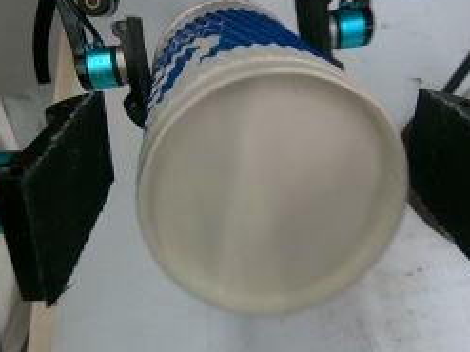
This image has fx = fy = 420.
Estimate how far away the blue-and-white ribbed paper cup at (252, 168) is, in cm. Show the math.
True span ≈ 5.8 cm
Edge pixels: (169, 273), (334, 66)
Apparent span = sqrt((334 - 169)^2 + (273 - 66)^2) = 265 px
Distance = focal length * true span / apparent span = 420 * 5.8 / 265 = 9.2 cm
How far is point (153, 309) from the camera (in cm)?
22.2
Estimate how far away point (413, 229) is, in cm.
25.2
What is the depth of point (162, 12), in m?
0.34
